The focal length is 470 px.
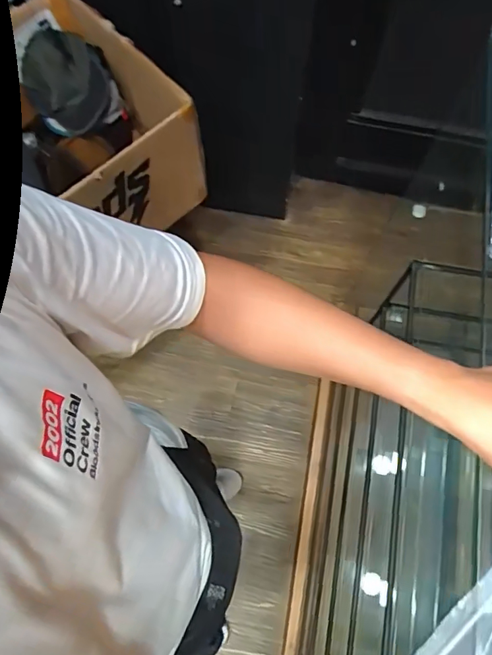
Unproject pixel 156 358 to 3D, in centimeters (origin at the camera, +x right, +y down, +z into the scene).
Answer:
(-29.8, 10.2, 157.5)

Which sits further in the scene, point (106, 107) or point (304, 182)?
point (304, 182)

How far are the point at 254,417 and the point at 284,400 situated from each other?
0.112 metres

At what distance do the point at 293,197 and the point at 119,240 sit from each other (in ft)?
4.733

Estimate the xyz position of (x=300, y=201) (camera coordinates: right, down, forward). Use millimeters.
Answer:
(199, -462, 1726)

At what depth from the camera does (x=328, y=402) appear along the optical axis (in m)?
1.503

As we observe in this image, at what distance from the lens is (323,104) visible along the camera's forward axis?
1.374 metres

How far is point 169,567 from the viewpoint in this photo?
0.432 meters

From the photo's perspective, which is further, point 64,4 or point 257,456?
point 257,456

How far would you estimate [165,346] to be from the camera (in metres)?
1.583

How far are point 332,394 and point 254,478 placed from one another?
1.169ft

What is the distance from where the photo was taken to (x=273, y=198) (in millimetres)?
1665

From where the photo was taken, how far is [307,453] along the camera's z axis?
4.834 feet

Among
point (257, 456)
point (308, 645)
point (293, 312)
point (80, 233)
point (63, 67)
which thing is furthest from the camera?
point (257, 456)

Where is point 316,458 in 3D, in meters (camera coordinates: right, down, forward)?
(0.218, 0.408, 1.462)

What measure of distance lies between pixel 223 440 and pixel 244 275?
115.8 cm

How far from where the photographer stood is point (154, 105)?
1081 millimetres

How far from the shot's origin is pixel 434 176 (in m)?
1.564

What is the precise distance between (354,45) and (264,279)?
0.971 meters

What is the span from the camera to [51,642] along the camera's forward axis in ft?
0.816

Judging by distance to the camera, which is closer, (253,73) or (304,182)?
(253,73)

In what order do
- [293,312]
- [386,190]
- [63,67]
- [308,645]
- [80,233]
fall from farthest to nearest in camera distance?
1. [386,190]
2. [308,645]
3. [63,67]
4. [293,312]
5. [80,233]

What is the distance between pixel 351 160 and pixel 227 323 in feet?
4.419
